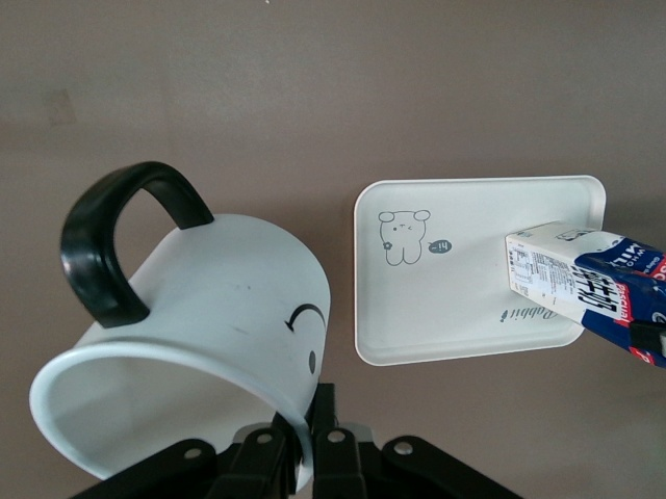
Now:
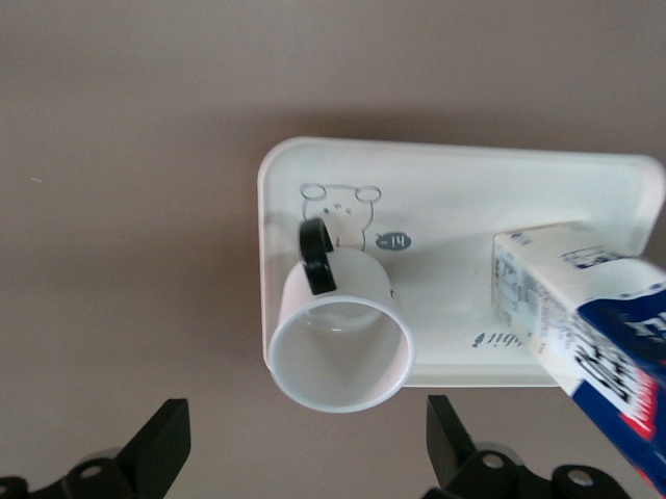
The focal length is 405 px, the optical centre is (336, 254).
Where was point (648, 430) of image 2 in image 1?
[629, 322]
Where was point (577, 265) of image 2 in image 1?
[566, 239]
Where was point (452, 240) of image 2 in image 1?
[478, 242]
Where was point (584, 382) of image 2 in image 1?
[587, 310]
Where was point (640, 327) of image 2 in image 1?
[613, 263]
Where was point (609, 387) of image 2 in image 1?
[603, 306]
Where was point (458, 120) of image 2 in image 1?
[474, 162]
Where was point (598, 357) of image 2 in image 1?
[592, 289]
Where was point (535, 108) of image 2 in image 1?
[519, 151]
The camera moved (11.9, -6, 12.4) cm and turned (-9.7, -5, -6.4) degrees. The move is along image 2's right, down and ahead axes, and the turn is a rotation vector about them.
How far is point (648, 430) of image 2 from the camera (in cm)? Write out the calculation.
Match in image 1: (629, 322)
Lens distortion: small
Corrected for the turn = (629, 322) rotated by (9.7, 5, 6.4) degrees = (673, 291)
Parallax in y = 291 − 430 = -139 px
Pixels from centre = 291 − 254 = 37 px
Depth = (focal length × move down − pixels from centre × move ahead) / parallax = (405 × (-6) − 37 × 12.4) / (-139) = (-2430 − 458.8) / (-139) = -2888.8 / (-139) = 20.8 cm
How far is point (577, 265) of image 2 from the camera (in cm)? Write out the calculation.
Match in image 1: (566, 239)
Lens distortion: small
Corrected for the turn = (566, 239) rotated by (9.7, 5, 6.4) degrees = (624, 197)
Parallax in y = 197 − 265 = -68 px
Pixels from centre = 197 − 254 = -57 px
Depth = (focal length × move down − pixels from centre × move ahead) / parallax = (405 × (-6) − (-57) × 12.4) / (-68) = (-2430 − (-706.8)) / (-68) = -1723.2 / (-68) = 25.3 cm
